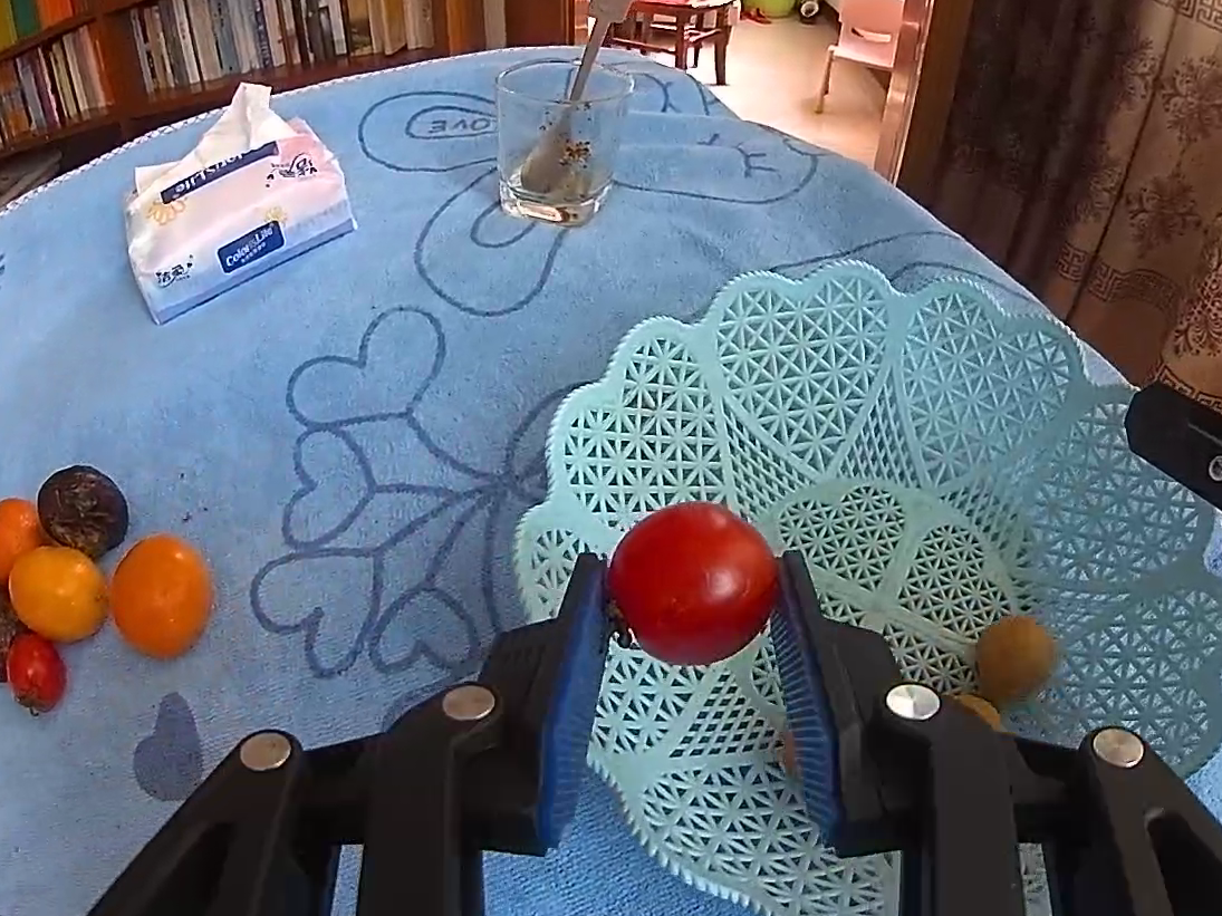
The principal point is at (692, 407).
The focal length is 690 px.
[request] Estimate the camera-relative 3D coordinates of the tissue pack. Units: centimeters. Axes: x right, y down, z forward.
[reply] (-22.0, -10.4, 29.1)
